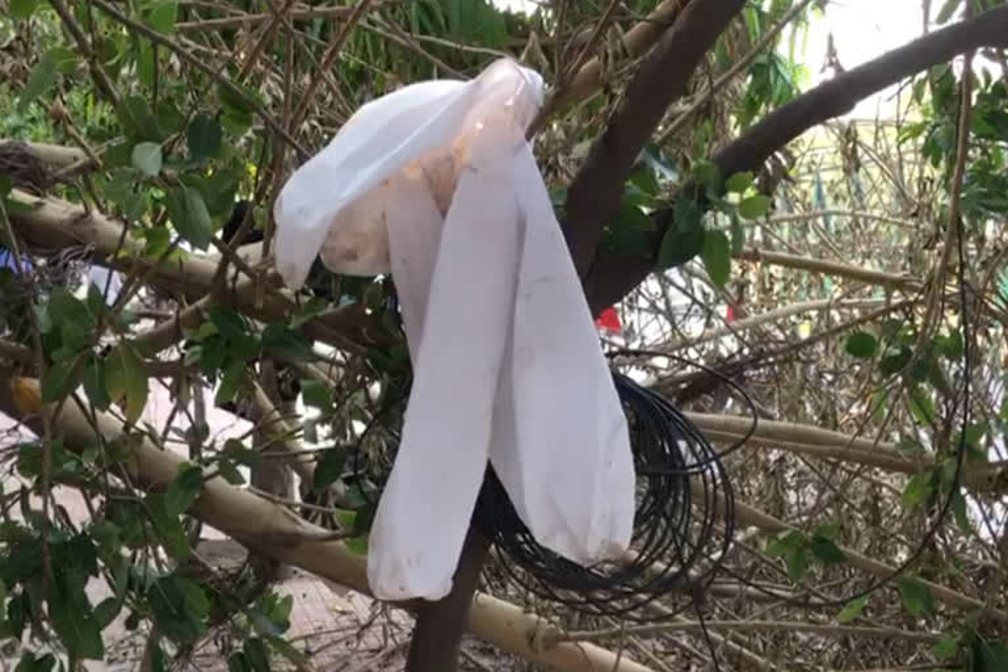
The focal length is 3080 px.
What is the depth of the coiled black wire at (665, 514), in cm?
325.2
